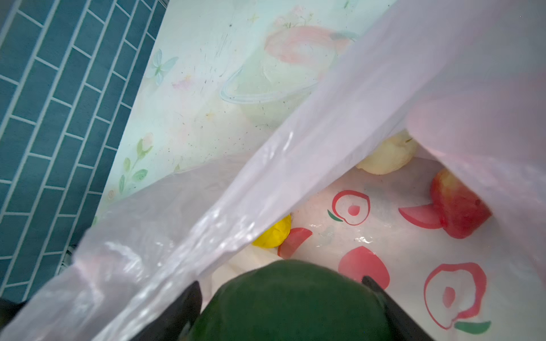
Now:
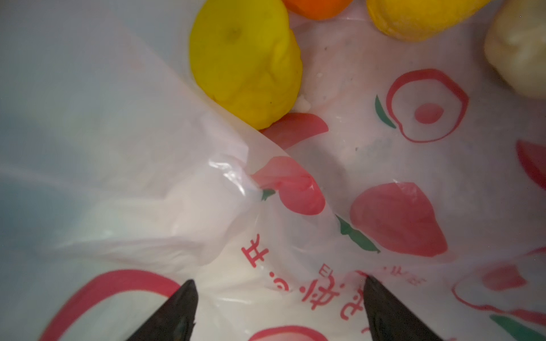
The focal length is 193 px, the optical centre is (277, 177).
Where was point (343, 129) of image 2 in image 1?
[318, 227]
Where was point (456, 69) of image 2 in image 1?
[359, 187]
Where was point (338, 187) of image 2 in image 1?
[324, 258]
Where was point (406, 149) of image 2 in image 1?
[350, 230]
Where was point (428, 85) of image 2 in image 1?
[349, 197]
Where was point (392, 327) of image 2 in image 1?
on the gripper
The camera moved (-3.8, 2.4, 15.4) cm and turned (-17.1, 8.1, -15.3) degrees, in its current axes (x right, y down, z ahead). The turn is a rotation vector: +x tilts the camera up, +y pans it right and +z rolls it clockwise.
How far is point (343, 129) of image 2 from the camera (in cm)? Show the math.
In image 1: (318, 227)
Lens distortion: small
Corrected for the turn = (318, 227) rotated by (17.1, -8.1, 15.3) degrees = (283, 174)
Disparity in x = 283 - 343 = -60 px
Pixels from centre = 283 - 277 = 6 px
Depth = (focal length * move right - pixels from centre * move ahead) / disparity = (193 * (-3.8) - 6 * 15.4) / (-60) = (-733.4 - 92.4) / (-60) = -825.8 / (-60) = 13.8 cm
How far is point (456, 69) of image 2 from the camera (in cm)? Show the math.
In image 1: (359, 187)
Lens distortion: small, but non-square pixels can throw off triangulation
Depth ~ 12.6 cm
